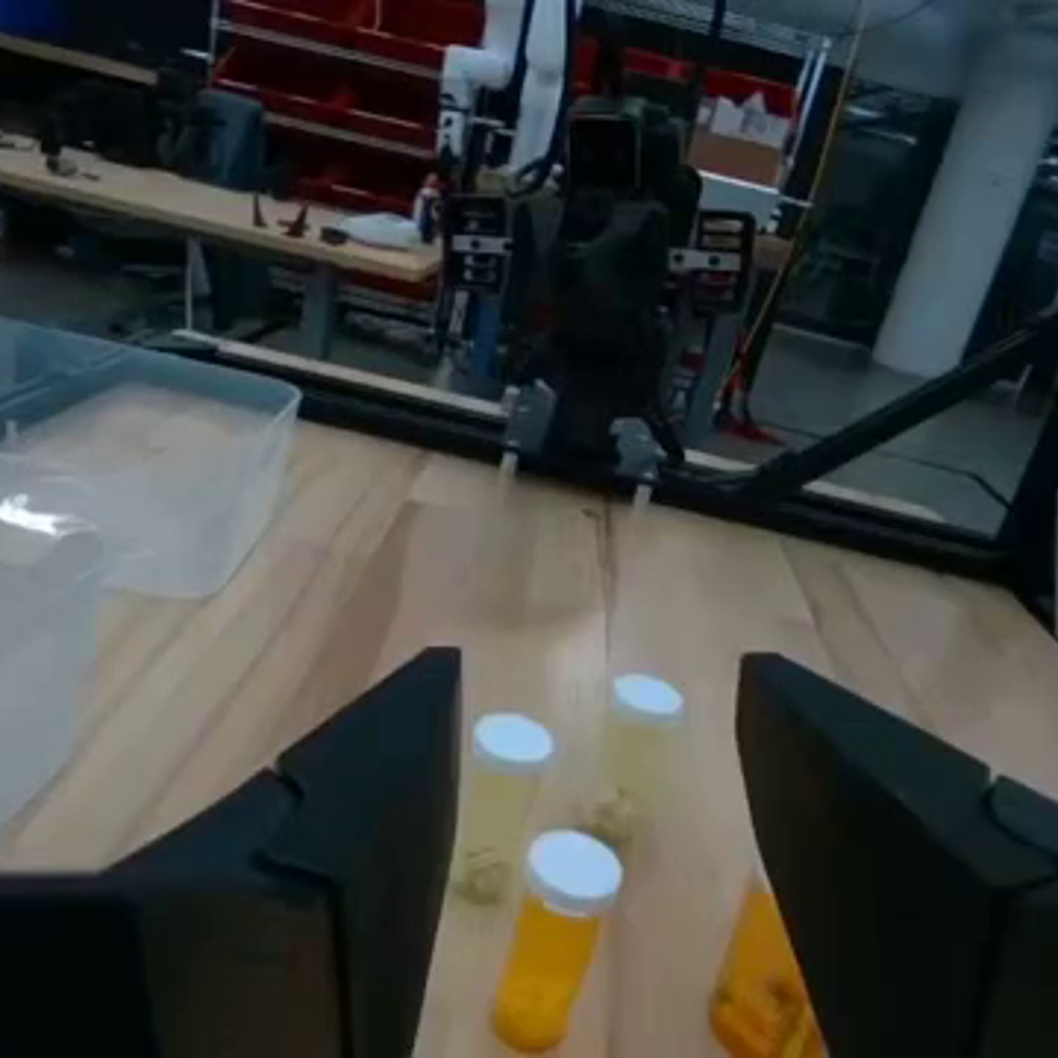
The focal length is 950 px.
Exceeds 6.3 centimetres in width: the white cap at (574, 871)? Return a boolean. False
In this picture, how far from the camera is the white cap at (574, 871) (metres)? 0.263
